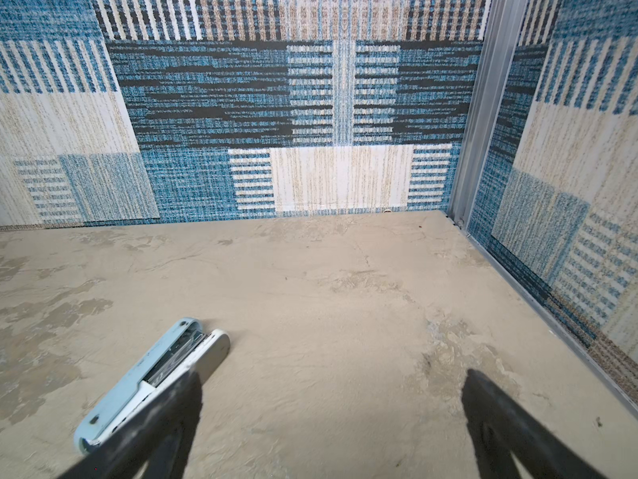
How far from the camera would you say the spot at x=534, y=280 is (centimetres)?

36.1 centimetres from the camera.

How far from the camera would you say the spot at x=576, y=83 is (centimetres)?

28.4 centimetres from the camera.

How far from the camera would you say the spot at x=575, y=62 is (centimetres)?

28.4 centimetres from the camera.

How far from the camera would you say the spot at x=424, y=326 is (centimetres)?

27.6 centimetres from the camera.

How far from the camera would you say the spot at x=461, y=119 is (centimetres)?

45.1 centimetres from the camera.

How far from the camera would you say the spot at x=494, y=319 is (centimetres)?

27.9 centimetres from the camera.

